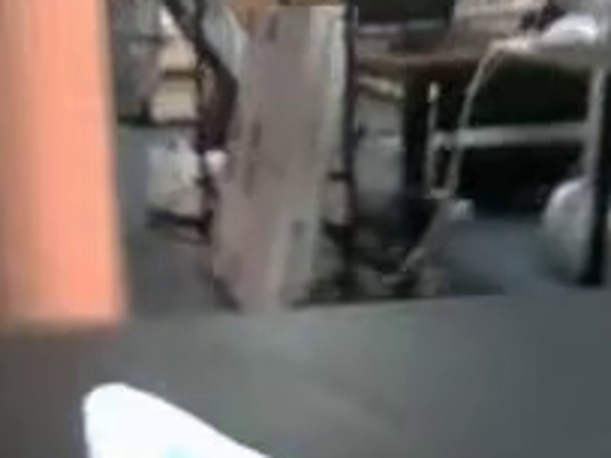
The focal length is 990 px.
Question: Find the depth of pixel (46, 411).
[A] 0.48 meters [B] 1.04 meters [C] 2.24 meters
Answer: A

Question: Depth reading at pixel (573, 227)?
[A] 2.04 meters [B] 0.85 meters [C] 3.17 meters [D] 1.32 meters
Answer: C

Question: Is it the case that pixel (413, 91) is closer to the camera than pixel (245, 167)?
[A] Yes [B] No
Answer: A

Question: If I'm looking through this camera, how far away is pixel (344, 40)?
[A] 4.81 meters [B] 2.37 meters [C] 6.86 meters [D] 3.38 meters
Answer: B

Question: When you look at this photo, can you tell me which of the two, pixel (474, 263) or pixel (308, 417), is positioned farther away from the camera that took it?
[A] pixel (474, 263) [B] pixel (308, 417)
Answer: A

